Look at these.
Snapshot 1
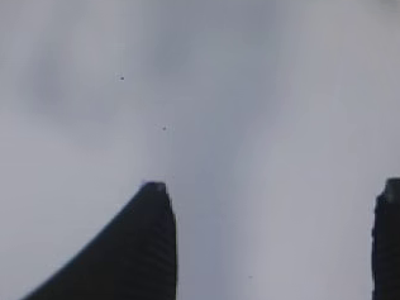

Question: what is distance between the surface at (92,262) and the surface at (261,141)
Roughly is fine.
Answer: approx. 23 cm

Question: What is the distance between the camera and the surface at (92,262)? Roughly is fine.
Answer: approx. 9 cm

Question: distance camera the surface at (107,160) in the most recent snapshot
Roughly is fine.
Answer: approx. 33 cm

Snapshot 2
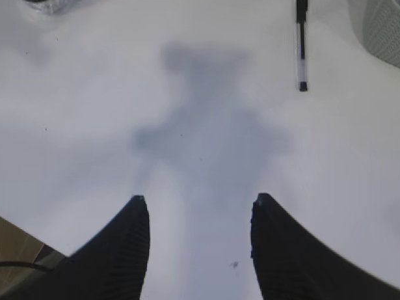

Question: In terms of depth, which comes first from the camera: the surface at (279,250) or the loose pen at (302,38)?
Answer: the surface at (279,250)

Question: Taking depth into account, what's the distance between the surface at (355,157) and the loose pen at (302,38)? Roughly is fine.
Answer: approx. 15 cm

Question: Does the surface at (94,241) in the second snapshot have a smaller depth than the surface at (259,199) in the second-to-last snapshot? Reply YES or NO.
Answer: YES

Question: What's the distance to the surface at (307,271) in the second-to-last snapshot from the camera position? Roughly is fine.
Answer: approx. 32 cm

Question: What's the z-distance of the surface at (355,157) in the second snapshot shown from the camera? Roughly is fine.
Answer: approx. 33 cm

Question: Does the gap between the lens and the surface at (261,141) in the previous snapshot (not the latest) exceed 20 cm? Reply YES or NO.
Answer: YES

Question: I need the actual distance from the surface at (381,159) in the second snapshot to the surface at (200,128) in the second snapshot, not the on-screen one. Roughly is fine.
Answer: approx. 19 cm

